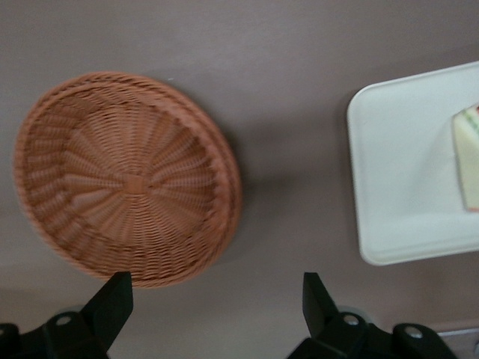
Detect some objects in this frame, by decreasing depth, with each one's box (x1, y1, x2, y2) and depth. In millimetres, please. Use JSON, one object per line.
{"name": "white rectangular tray", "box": [347, 61, 479, 265], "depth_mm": 415}
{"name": "brown wicker basket", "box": [14, 73, 241, 287], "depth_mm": 405}

